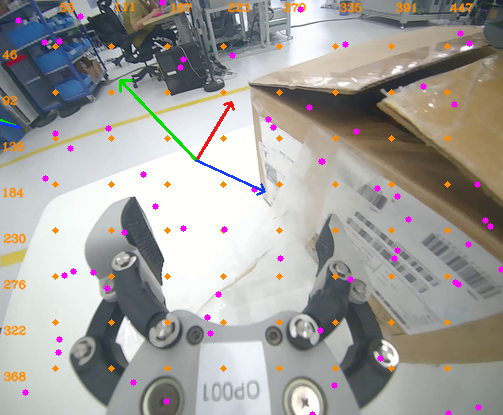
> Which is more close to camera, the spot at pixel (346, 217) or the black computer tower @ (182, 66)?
the spot at pixel (346, 217)
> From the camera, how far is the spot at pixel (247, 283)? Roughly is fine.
23 cm
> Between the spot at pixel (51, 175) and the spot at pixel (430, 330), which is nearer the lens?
the spot at pixel (430, 330)
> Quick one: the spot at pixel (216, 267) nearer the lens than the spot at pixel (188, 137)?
yep
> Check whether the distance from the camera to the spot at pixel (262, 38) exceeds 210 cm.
yep
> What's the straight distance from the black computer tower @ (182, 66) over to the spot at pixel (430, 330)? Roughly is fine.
273 cm
